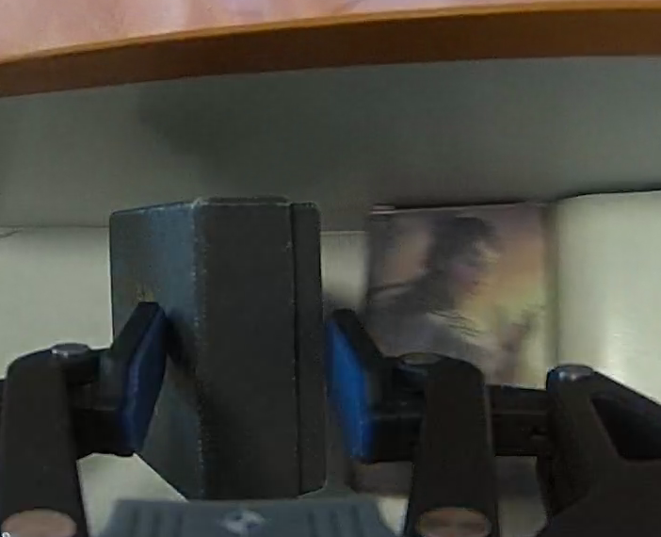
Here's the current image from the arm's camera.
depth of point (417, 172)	19.4 cm.
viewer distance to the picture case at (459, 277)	20.5 cm.
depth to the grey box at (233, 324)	13.0 cm.
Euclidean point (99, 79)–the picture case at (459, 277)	11.5 cm.
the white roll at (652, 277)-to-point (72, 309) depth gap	7.9 cm.
